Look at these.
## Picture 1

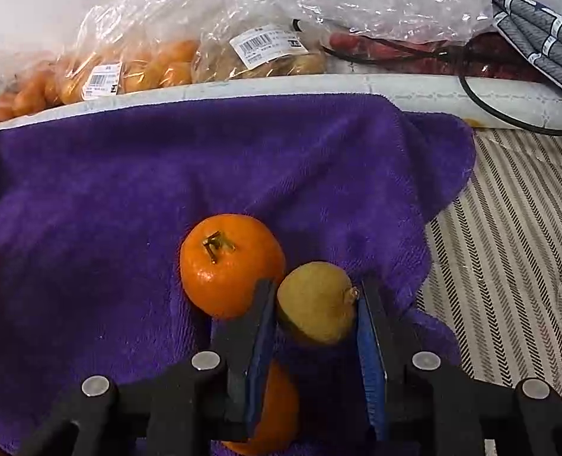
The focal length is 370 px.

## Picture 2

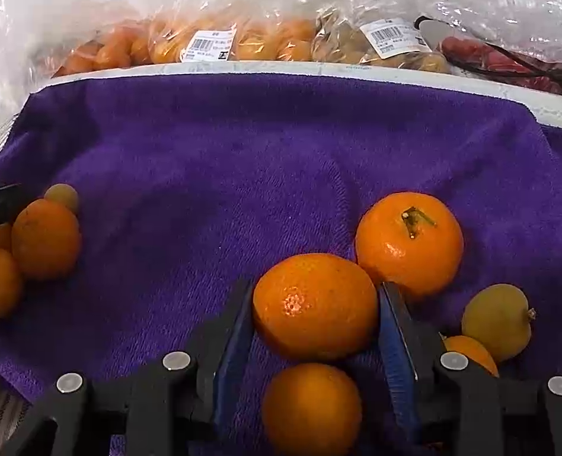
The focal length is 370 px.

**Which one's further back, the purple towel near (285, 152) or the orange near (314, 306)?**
The purple towel

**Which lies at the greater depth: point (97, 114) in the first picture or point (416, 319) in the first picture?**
Point (97, 114) in the first picture

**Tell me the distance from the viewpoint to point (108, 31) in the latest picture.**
32.5 centimetres

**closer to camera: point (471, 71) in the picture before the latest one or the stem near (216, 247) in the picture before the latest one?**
The stem near (216, 247) in the picture before the latest one

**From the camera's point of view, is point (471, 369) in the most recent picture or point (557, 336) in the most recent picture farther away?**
Point (557, 336) in the most recent picture

